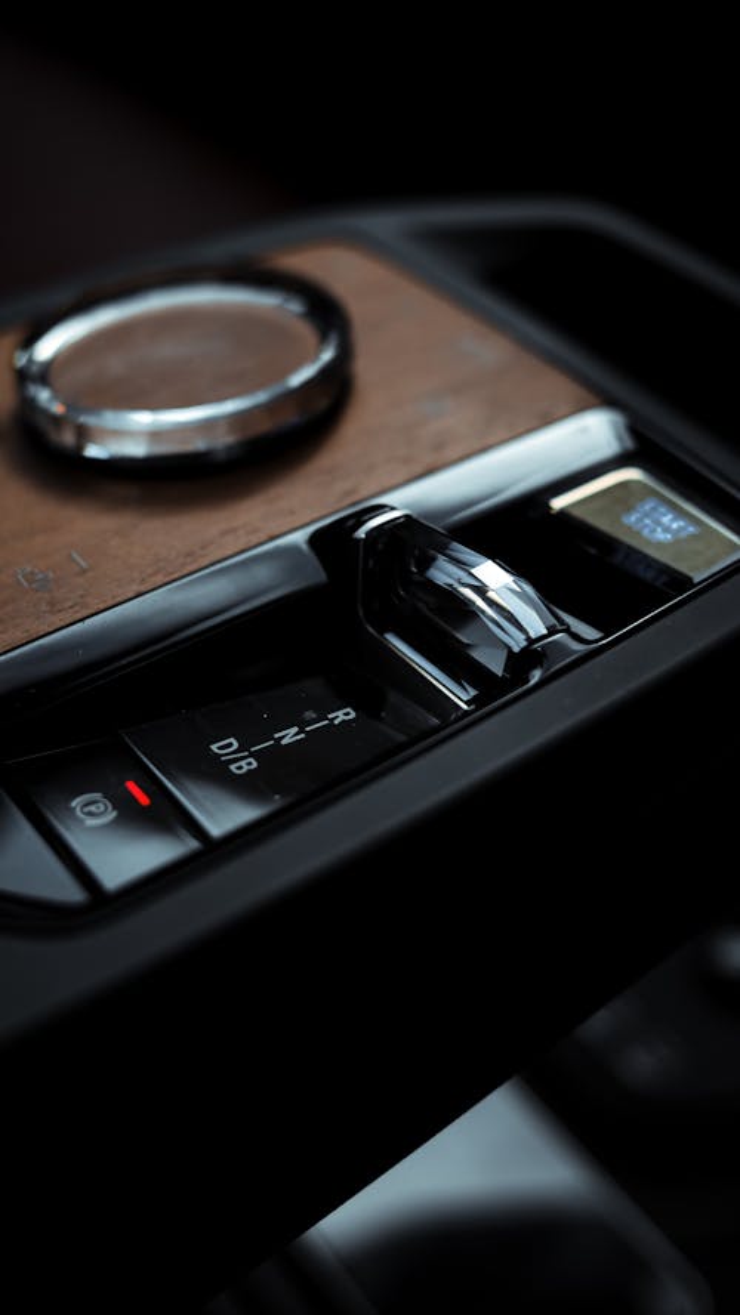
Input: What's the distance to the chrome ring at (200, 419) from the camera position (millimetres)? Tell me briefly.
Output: The chrome ring at (200, 419) sits about 394mm away.
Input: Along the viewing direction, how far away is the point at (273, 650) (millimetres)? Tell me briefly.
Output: Depth: 375mm.
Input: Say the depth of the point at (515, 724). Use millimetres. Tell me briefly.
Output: Looks like 345mm.
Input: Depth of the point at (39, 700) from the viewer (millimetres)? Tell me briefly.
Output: 358mm from the camera.
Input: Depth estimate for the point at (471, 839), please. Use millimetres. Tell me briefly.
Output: Around 335mm.
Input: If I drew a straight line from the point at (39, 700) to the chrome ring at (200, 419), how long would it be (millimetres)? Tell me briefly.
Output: Around 68mm, point to point.
